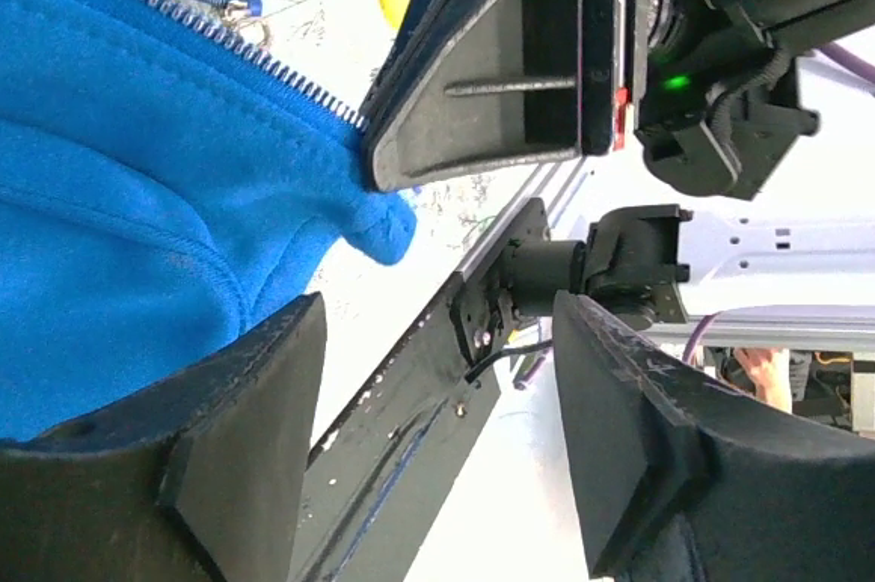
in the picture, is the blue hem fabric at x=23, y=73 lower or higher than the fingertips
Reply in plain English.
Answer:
In the picture, the blue hem fabric at x=23, y=73 appears higher than the fingertips.
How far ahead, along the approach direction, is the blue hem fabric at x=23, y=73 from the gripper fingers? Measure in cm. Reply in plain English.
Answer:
Roughly 2.1 cm.
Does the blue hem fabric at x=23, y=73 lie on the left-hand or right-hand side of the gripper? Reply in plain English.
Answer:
It's left for the blue hem fabric at x=23, y=73.
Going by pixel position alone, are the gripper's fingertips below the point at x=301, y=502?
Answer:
No.
